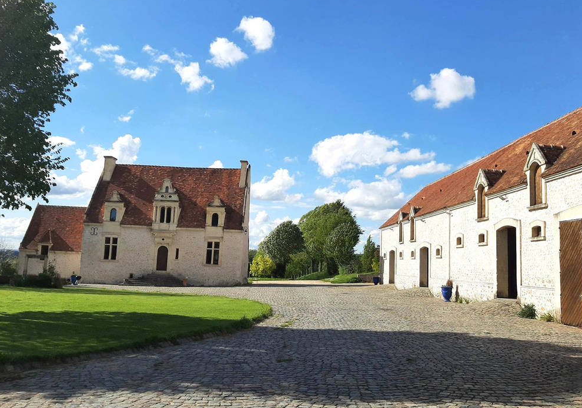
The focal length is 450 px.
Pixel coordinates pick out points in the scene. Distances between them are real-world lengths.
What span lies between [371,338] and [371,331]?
3.86 feet

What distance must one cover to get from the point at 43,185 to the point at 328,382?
470 inches

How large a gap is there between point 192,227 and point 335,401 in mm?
31831

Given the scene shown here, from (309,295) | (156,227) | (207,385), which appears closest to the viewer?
(207,385)

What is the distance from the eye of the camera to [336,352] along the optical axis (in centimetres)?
943

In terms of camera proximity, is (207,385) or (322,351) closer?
(207,385)

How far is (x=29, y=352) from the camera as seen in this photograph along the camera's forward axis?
8.13m

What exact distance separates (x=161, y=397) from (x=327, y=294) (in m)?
22.3

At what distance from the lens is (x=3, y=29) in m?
13.6

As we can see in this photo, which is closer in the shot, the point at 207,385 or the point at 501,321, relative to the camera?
the point at 207,385

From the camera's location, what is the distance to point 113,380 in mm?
6934

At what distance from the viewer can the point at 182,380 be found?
277 inches

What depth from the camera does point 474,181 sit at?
2477cm

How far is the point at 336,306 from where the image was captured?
785 inches

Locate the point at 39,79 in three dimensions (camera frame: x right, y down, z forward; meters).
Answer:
(-8.17, -4.06, 14.39)

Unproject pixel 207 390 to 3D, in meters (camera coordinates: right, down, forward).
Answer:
(-1.22, 2.72, 6.51)

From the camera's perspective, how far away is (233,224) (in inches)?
1464

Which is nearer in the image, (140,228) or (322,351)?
(322,351)

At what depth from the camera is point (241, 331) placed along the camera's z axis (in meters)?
12.5

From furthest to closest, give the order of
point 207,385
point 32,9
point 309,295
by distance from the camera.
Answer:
point 309,295, point 32,9, point 207,385

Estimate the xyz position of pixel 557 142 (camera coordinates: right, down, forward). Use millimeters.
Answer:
(10512, -2420, 18192)

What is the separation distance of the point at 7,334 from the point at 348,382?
303 inches

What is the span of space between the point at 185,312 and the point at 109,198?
24.8 meters
